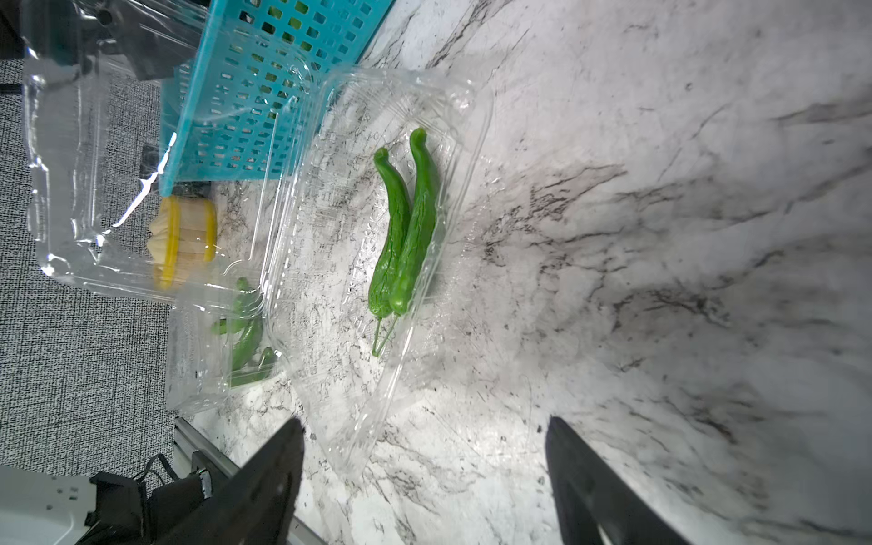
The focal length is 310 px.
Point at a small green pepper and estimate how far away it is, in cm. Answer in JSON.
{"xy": [422, 224], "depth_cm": 17.1}
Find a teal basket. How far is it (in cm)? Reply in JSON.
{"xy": [270, 44], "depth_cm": 21.2}
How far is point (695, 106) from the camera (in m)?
0.109
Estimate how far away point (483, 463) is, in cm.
15.5
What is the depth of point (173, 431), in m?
0.647
